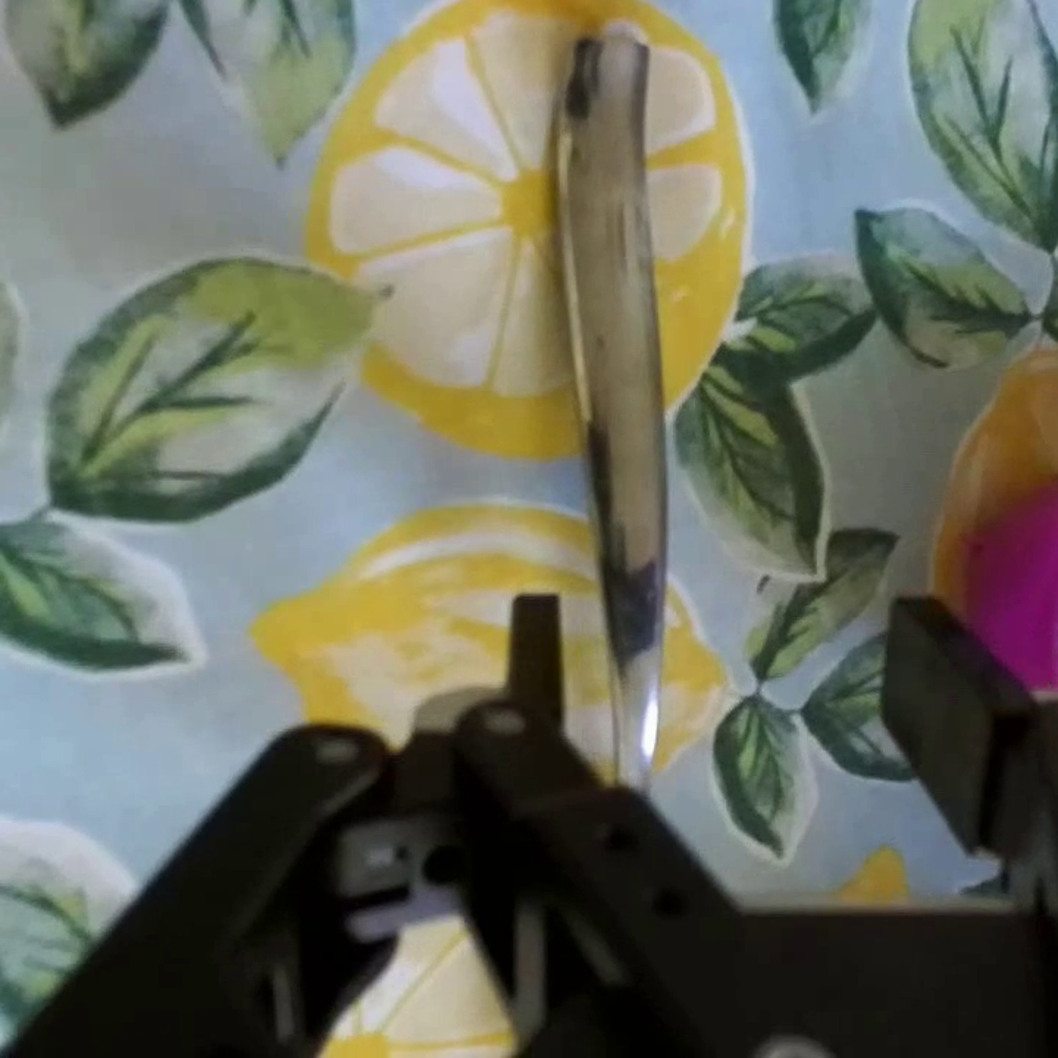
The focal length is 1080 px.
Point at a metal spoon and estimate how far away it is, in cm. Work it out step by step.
Location: (603, 105)
Edges: (580, 413), (661, 409)
Apparent span = √((661 - 580)² + (413 - 409)²) = 81 px
Real span ≈ 1.4 cm
Distance from the camera = focal length · real span / apparent span = 1080 · 1.4 / 81 = 18.7 cm
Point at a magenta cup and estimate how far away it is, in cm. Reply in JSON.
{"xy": [1035, 548], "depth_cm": 20.0}
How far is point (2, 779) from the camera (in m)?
0.160
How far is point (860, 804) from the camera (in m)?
0.224
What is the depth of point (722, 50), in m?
0.183
